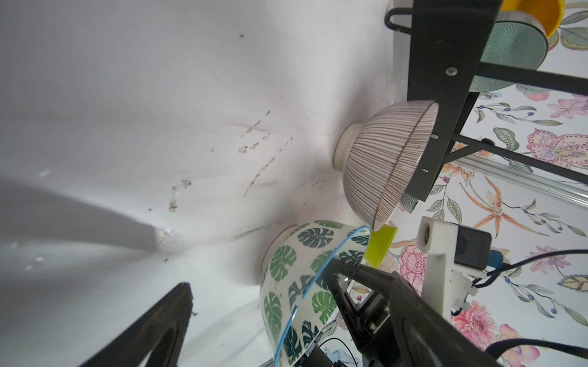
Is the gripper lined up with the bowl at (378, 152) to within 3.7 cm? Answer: No
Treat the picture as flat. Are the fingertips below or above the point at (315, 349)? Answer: The fingertips appear above the point at (315, 349) in the picture.
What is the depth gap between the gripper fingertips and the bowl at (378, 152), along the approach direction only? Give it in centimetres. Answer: 7.5 cm or so.
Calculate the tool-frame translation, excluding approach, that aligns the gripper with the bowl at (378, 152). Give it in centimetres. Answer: The gripper should go 6.3 cm right and 3.9 cm up.
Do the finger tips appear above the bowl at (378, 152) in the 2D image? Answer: No.
